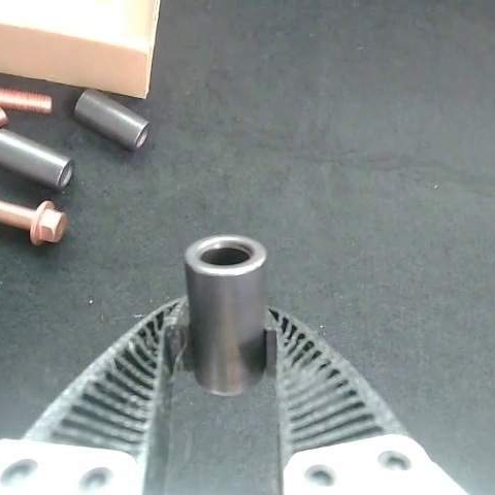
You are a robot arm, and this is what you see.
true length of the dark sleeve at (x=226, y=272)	4 centimeters
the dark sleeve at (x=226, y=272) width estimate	2 centimeters
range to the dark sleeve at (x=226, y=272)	11 centimeters
